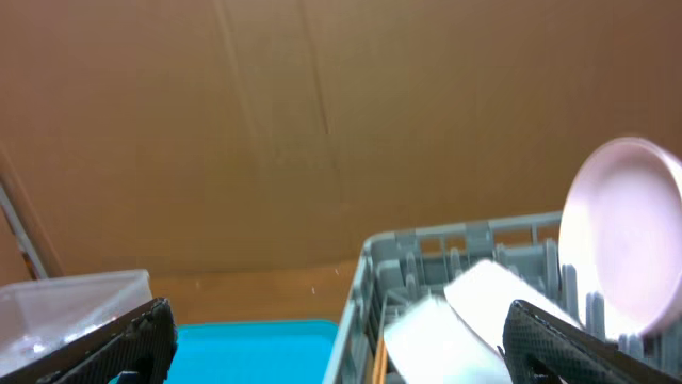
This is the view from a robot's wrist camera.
> Is the gripper to the left of the pale pink plate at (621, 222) in the image? Yes or no?
yes
> How far in the gripper's pointing direction does the pale pink plate lie beyond the fingertips? Tell me briefly.
Roughly 8.6 inches ahead of the tips.
> Tell me how much farther the gripper must advance to line up with the grey rack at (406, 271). Tell me briefly.
Something like 12.7 inches.
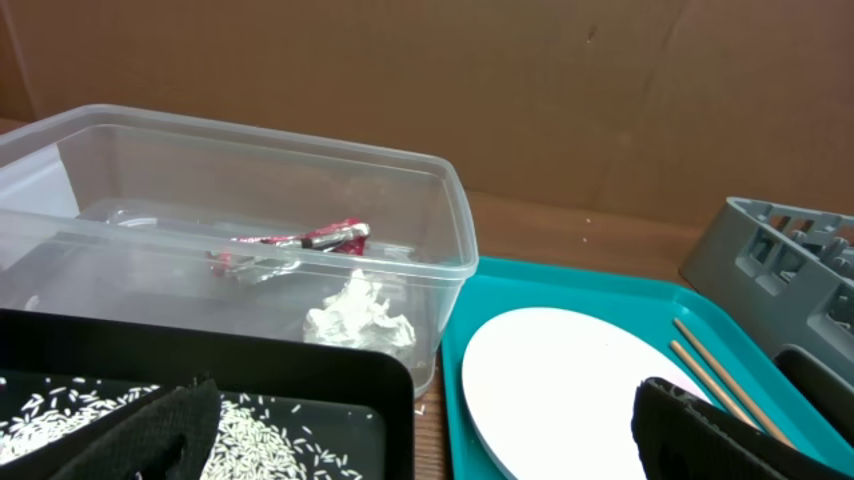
> Is the gripper to the left of the teal serving tray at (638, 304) in the image? Yes or no?
yes
> How far in the gripper's pointing direction does the teal serving tray lie beyond the fingertips? Tell me briefly.
Roughly 12.0 inches ahead of the tips.
